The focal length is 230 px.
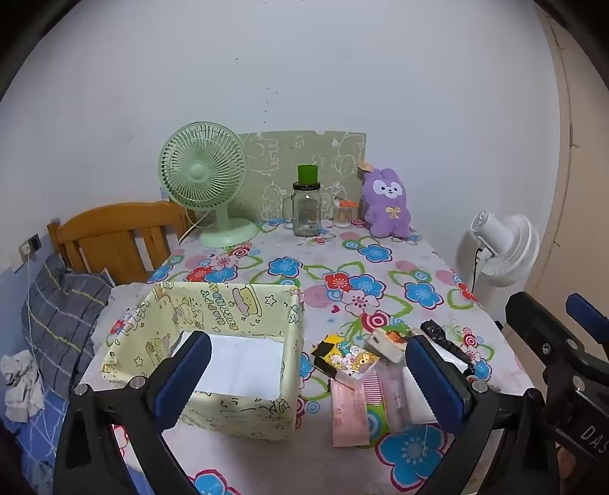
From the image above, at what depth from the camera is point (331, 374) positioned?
0.853 ft

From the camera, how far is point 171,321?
0.285 m

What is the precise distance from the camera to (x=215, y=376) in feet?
0.849

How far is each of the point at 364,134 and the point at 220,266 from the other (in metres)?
0.554

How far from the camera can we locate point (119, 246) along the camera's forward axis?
2.377 feet

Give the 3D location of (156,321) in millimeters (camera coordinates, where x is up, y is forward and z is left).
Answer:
(-73, 254, 197)

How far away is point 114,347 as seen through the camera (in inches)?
6.93

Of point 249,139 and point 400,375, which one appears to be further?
point 249,139

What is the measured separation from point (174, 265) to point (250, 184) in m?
0.343

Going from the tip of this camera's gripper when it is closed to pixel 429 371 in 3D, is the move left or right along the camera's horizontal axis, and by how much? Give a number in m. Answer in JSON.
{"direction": "right", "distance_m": 0.051}

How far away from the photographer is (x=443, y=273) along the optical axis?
0.470m

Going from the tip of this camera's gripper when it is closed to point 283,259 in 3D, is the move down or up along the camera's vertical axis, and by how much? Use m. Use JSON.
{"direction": "up", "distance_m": 0.049}

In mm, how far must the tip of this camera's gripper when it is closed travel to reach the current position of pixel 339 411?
157

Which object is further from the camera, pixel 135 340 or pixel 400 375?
pixel 400 375

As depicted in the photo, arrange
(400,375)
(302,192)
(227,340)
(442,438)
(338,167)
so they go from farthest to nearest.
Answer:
(338,167)
(302,192)
(227,340)
(400,375)
(442,438)

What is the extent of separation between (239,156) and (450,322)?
0.531 metres

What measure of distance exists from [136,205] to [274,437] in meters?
0.832

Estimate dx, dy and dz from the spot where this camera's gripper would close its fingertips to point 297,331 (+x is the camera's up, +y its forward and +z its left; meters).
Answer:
(-0.028, 0.090, 0.009)

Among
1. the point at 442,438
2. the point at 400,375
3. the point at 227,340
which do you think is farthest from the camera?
the point at 227,340

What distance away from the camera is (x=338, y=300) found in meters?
0.402

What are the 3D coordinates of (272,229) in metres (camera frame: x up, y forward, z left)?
(0.106, 0.673, 0.100)

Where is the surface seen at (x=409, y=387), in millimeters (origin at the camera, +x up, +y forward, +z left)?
(-130, 210, -110)

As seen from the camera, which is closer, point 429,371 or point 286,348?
point 429,371

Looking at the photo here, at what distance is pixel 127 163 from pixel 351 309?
0.872 m

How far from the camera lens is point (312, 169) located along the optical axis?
21.77 inches

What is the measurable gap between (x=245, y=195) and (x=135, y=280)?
62.0 cm

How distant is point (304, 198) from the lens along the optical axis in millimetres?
579
